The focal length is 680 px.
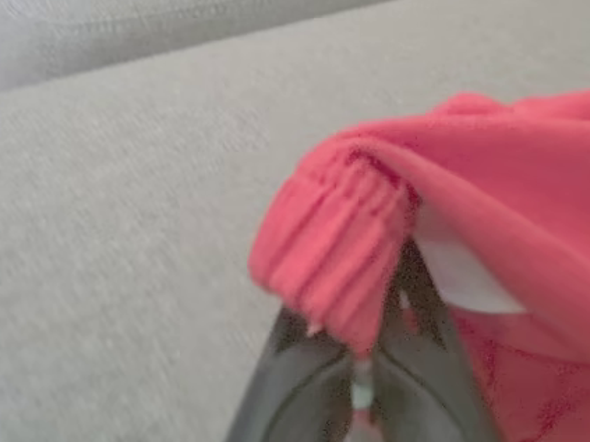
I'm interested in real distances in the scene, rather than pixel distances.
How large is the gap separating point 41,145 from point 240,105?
0.273 ft

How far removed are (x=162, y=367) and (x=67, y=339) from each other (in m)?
0.030

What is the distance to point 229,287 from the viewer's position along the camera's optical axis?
0.210 metres

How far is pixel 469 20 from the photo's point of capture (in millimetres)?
376

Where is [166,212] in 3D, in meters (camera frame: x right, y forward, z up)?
(-0.043, 0.241, 0.003)

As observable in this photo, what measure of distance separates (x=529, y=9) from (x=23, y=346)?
32.4cm

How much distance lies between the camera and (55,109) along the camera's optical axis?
1.032ft

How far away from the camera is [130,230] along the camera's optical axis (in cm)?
23.4

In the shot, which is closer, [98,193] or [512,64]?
[98,193]

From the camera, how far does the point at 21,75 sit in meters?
0.528

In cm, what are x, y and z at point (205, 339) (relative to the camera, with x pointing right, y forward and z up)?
(-2.4, 19.5, -3.3)

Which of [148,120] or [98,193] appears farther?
[148,120]

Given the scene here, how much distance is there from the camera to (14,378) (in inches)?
7.45

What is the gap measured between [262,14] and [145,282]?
15.15 inches

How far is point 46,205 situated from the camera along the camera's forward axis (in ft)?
0.821

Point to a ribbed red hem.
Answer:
(339, 248)

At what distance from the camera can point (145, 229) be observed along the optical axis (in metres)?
0.234
